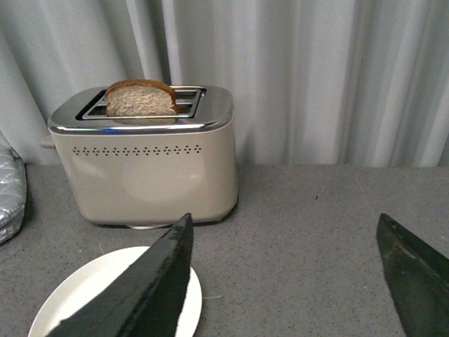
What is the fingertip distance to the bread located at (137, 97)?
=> ~36.3 centimeters.
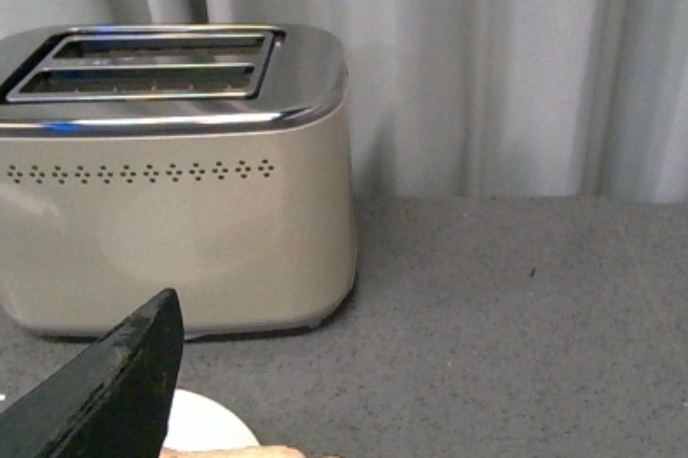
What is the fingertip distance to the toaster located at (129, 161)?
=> ~34.0 centimeters.
